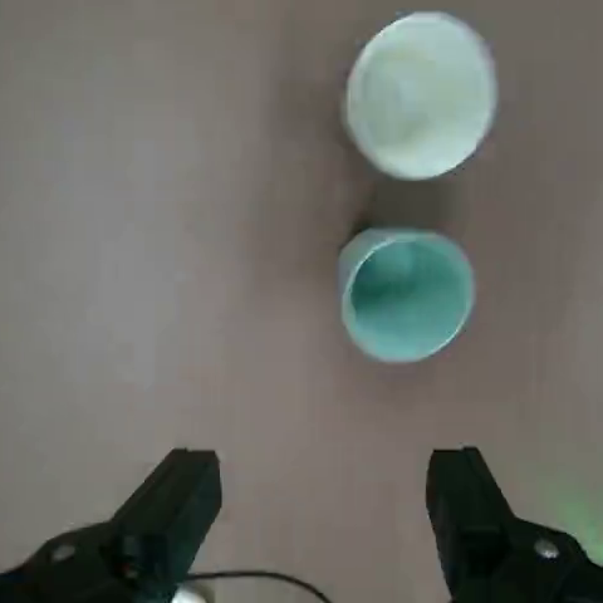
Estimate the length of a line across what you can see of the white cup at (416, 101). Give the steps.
True span ≈ 8.1 cm
Edges: (364, 154), (480, 38)
Span in the image = √((480 − 364)² + (154 − 38)²) = 164 px
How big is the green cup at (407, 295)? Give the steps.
True span ≈ 7.9 cm
Edges: (341, 295), (474, 295)
Span in the image = 474 − 341 = 133 px
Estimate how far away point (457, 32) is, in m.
0.241
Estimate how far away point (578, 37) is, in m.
0.337
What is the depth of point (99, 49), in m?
0.281
